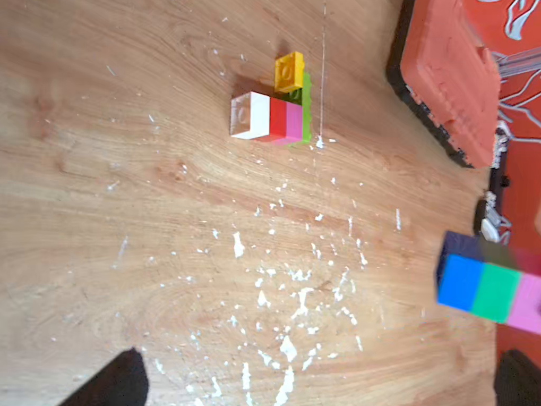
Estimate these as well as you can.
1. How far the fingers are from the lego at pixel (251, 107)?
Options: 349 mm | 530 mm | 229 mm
229 mm
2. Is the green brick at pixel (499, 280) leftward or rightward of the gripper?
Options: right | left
right
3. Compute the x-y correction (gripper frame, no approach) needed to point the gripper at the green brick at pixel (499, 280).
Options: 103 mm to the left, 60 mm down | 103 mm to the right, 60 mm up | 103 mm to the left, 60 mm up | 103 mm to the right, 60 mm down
103 mm to the right, 60 mm down
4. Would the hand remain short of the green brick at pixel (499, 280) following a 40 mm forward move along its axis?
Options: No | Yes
Yes
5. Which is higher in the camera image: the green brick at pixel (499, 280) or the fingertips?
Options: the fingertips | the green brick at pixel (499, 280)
the green brick at pixel (499, 280)
